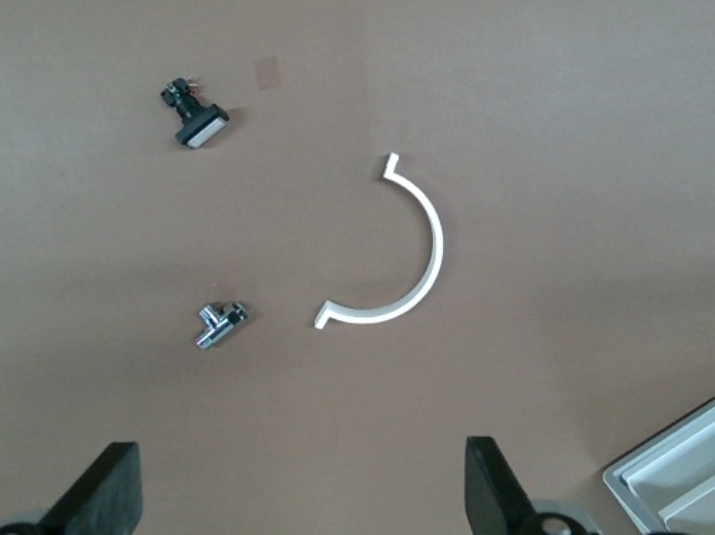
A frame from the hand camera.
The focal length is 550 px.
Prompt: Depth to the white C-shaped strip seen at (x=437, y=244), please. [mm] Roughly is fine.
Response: 559 mm

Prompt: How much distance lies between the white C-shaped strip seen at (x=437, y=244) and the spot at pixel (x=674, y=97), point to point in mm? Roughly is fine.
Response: 280 mm

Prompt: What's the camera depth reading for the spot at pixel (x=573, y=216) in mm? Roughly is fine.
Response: 575 mm

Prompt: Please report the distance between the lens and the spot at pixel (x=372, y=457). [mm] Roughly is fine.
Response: 619 mm

